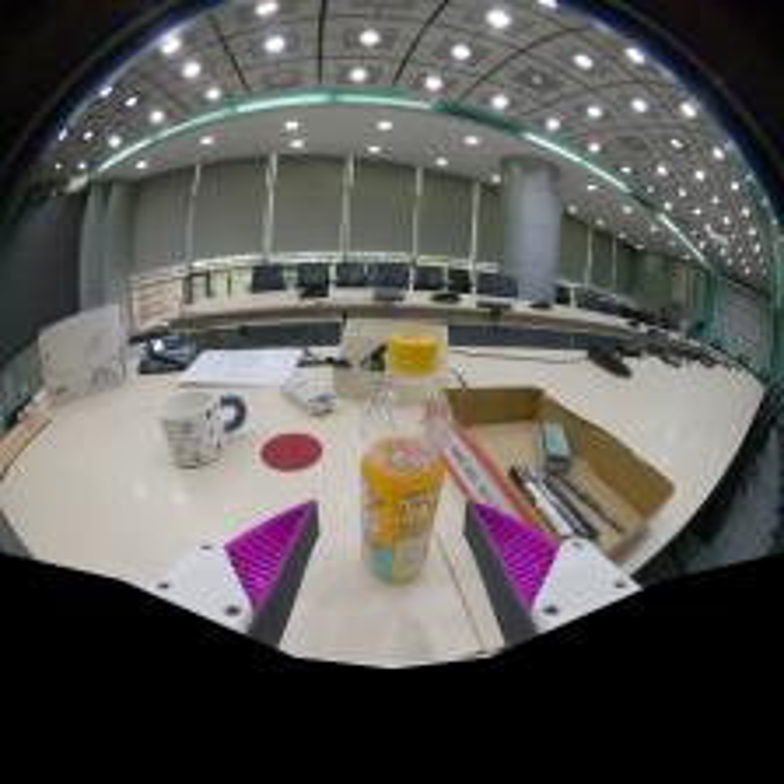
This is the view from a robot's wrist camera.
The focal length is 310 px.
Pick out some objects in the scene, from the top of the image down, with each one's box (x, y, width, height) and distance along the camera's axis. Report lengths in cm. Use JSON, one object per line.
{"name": "black office chair", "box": [336, 262, 32, 25], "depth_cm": 484.4}
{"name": "black office chair", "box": [371, 262, 39, 28], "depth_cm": 480.1}
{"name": "black office chair", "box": [298, 262, 31, 28], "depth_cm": 446.0}
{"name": "black office chair", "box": [413, 266, 31, 24], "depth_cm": 533.6}
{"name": "black office chair", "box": [252, 266, 35, 24], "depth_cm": 414.3}
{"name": "black office chair", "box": [448, 270, 24, 24], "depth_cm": 566.8}
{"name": "black office chair", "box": [476, 273, 42, 25], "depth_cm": 340.1}
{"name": "black office chair", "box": [578, 290, 24, 22], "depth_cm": 327.4}
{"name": "white box", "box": [332, 318, 116, 81], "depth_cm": 63.6}
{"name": "orange juice bottle", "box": [360, 332, 92, 249], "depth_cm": 17.7}
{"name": "white paper sheet", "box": [178, 350, 123, 38], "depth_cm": 67.8}
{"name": "white remote control", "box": [284, 378, 52, 38], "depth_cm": 52.6}
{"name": "cardboard box tray", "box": [444, 388, 232, 168], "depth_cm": 51.0}
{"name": "white mug", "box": [158, 392, 87, 77], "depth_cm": 33.5}
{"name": "red round coaster", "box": [262, 434, 60, 38], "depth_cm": 40.7}

